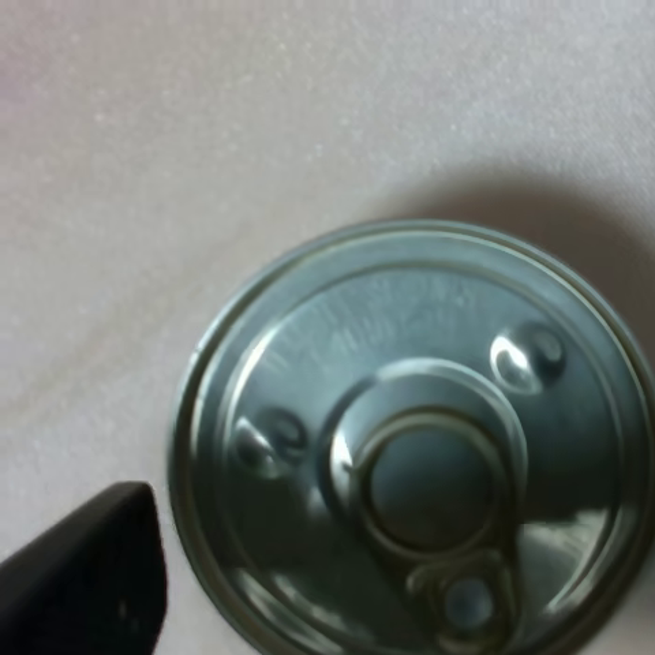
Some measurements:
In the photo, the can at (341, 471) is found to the left of the gripper.
